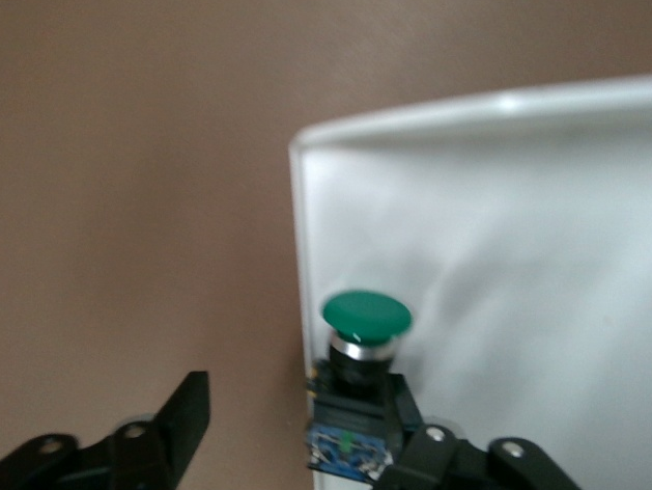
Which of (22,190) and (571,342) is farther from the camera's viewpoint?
(22,190)

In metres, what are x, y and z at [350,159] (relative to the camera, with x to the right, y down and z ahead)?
(0.015, -0.050, 0.236)

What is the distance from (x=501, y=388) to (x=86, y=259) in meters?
0.302

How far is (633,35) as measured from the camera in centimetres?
21.8

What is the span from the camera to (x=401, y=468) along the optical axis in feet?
0.299

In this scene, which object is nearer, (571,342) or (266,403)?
(571,342)

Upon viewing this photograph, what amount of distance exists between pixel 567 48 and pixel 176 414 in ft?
0.871

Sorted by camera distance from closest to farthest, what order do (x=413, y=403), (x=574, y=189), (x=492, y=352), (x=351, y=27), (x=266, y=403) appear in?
(x=413, y=403)
(x=574, y=189)
(x=492, y=352)
(x=351, y=27)
(x=266, y=403)

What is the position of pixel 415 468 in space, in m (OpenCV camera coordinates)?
(0.021, 0.052, 0.092)

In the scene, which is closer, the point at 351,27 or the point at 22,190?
the point at 351,27

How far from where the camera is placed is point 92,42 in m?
0.275

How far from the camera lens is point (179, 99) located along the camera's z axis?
0.890 ft

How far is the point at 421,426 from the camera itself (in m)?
0.117

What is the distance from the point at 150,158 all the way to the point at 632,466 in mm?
345

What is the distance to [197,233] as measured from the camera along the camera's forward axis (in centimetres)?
28.5

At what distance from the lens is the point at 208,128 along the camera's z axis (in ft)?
0.889

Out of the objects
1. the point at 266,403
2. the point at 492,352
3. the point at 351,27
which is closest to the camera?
the point at 492,352

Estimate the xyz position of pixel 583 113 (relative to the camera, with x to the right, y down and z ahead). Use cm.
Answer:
(12.4, -6.4, 19.3)

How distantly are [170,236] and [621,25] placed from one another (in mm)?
305

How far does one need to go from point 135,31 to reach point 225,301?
0.638 ft

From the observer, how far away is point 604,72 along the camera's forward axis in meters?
0.224

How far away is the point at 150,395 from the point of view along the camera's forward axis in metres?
0.317

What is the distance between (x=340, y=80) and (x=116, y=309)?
0.238 metres
